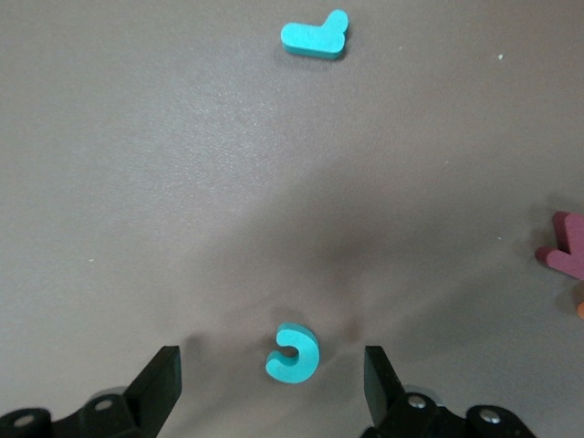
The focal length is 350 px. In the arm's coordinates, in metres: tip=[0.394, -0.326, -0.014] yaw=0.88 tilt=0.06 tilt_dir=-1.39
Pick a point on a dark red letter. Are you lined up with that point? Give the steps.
Dark red letter: pixel (569, 251)
Where the gripper would land: (272, 356)
Error right in the picture: about 0.126 m
Error up in the picture: about 0.050 m
Picture right, in the arm's axes = (cos(yaw), sin(yaw)) = (cos(0.88), sin(0.88)) = (0.637, 0.771)
Picture up, in the arm's axes = (-sin(yaw), cos(yaw)) = (-0.771, 0.637)
Move = error right * picture right + error up * picture up = 0.126 * (0.637, 0.771) + 0.050 * (-0.771, 0.637) = (0.042, 0.129) m
Goal = tip + move = (0.394, -0.326) + (0.042, 0.129) = (0.436, -0.197) m
Length of the move = sqrt(0.042^2 + 0.129^2) = 0.136 m
Lined up (within 0.02 m)? 0.136 >= 0.02, so no
